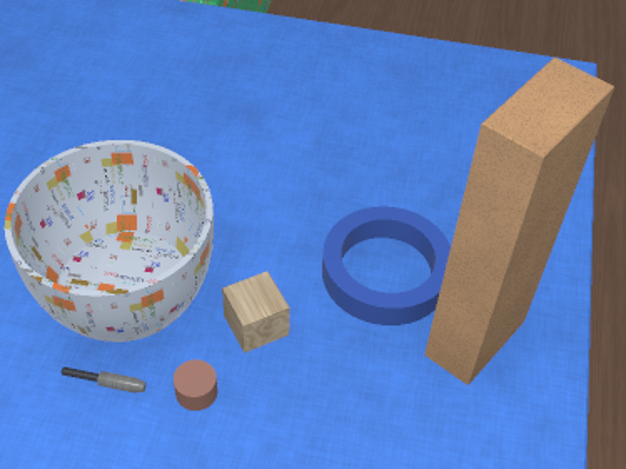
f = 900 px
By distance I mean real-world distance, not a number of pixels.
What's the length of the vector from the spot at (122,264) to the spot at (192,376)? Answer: 13 centimetres
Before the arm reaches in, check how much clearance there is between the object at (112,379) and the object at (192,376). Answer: 2 centimetres
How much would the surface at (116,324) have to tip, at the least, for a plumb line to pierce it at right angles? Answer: 81°
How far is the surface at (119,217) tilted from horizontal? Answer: 65°
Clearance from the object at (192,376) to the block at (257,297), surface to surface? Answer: 3 centimetres
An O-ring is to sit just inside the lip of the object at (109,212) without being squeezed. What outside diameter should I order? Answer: 14 centimetres
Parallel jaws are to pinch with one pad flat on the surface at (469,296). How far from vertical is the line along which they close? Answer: 90°
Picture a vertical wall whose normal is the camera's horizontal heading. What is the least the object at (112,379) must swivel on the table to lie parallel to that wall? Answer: 11°
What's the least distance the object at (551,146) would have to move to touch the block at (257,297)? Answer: 11 centimetres
